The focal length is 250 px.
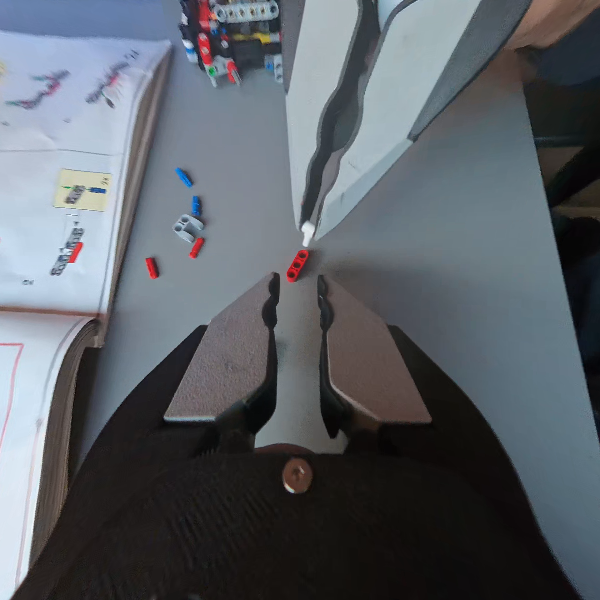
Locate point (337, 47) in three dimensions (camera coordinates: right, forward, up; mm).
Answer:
(15, 101, 102)

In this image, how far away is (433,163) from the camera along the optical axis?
0.20 metres

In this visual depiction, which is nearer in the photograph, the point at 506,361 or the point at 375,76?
the point at 375,76

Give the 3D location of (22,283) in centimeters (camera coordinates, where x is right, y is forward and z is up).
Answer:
(-18.7, 17.0, 1.1)

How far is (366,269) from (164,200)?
0.525ft

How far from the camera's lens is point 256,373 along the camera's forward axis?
7.6 centimetres

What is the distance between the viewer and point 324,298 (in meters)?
0.11

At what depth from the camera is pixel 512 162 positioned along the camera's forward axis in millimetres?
201

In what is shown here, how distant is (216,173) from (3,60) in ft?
0.73

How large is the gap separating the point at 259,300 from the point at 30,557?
6.59 inches

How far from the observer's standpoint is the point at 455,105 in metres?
0.21

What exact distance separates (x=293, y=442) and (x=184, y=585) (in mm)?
123

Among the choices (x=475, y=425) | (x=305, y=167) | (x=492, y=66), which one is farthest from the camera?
(x=492, y=66)

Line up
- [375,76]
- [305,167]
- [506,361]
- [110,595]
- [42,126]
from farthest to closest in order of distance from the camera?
1. [42,126]
2. [506,361]
3. [305,167]
4. [375,76]
5. [110,595]

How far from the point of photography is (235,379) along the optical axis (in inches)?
2.92

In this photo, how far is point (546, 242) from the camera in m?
0.18

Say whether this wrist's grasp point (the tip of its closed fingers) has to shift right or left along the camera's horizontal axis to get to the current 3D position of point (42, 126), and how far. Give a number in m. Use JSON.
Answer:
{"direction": "left", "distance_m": 0.202}

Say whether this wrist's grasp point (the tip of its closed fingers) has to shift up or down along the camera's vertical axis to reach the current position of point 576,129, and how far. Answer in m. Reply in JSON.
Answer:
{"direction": "up", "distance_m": 0.150}

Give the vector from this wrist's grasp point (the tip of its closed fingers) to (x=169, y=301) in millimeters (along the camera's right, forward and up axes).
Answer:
(-89, 21, -16)

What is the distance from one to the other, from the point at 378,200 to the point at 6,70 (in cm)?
33.6

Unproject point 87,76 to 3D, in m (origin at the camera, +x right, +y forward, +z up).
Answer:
(-0.181, 0.213, 0.190)

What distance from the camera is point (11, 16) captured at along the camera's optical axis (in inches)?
9.36

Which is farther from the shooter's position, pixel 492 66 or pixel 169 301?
pixel 492 66

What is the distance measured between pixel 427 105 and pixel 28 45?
0.35 m

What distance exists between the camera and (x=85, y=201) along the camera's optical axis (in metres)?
0.18

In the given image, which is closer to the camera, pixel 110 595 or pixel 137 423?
pixel 110 595

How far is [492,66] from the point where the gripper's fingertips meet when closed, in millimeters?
270
